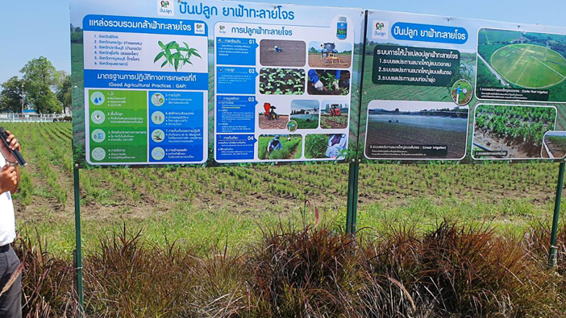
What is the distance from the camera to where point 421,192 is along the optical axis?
13097 mm

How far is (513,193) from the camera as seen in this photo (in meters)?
13.4

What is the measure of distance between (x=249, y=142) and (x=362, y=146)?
114 cm

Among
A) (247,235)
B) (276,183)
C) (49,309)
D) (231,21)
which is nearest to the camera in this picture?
(49,309)

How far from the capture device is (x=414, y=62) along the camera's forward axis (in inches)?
184

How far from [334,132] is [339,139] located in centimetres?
9

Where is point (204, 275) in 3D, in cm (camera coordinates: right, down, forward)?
(-69, 102, 406)

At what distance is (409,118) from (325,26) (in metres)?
1.26

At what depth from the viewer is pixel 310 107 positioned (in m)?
4.26

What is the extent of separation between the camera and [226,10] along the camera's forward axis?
388cm

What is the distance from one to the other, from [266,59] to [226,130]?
708mm

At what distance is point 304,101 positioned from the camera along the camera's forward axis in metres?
4.24

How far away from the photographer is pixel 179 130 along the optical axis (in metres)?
3.85

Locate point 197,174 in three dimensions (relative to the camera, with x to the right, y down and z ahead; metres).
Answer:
(-2.90, 0.52, 15.79)

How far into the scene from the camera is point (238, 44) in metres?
3.94

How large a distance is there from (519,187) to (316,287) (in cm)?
1240

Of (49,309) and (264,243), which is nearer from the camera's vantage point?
(49,309)

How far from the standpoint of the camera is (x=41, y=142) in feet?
96.8

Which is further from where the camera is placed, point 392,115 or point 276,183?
point 276,183

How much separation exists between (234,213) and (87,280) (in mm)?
5814

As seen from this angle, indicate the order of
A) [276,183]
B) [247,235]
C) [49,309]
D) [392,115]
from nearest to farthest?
[49,309], [392,115], [247,235], [276,183]

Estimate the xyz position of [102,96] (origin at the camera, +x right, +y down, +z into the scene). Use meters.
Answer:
(-1.41, -0.49, 3.56)

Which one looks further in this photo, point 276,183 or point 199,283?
point 276,183
